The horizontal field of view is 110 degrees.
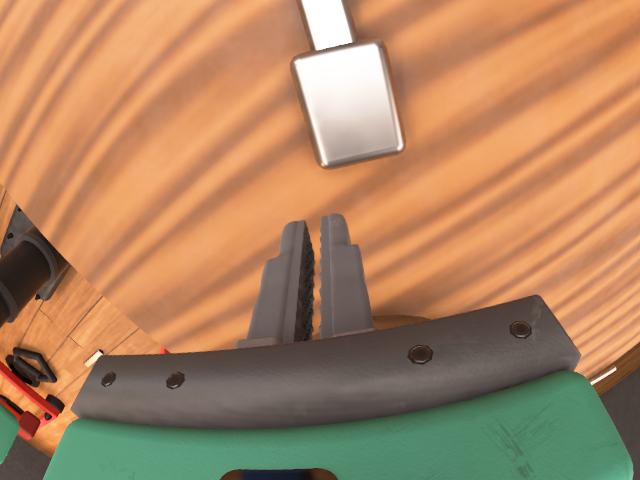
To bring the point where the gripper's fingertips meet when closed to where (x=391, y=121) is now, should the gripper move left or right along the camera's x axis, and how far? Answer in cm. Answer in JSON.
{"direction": "right", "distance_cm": 5.1}

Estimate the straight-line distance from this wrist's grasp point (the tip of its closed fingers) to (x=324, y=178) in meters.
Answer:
0.12

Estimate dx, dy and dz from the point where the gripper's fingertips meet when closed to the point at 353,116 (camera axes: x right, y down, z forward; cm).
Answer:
(2.4, -8.4, 6.6)

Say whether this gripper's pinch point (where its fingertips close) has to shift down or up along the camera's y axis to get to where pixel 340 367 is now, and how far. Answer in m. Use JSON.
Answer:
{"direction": "down", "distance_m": 0.025}

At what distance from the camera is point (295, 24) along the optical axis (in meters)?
0.20

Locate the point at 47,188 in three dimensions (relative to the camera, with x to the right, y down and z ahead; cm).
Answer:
(-28.4, -5.4, 26.2)

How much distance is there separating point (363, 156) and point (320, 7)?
0.11 m

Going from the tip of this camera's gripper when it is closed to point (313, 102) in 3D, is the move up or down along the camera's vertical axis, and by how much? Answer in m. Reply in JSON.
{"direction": "up", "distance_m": 0.092}

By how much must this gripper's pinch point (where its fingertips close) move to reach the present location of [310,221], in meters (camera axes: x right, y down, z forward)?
(-0.007, -0.014, 0.129)

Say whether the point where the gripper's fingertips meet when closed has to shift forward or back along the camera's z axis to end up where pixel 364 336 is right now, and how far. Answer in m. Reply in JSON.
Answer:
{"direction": "back", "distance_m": 0.089}

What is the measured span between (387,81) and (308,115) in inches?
2.35

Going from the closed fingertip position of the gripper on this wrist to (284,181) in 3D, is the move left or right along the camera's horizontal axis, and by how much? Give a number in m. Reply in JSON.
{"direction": "left", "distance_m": 0.027}

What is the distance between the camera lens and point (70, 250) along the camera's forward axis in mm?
299

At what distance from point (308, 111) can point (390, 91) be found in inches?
2.31

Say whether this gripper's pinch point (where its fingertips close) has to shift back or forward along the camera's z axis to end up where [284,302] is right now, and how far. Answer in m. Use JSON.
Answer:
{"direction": "back", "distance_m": 0.054}

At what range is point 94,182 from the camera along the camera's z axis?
261mm

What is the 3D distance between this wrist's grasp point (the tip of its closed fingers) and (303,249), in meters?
0.03

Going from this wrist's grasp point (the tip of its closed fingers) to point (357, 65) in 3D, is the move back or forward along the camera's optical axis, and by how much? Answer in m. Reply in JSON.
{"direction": "forward", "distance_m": 0.048}

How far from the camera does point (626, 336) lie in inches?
14.97

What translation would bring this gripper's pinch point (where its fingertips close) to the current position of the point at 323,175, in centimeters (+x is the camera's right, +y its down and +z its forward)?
(0.4, -5.0, 10.8)
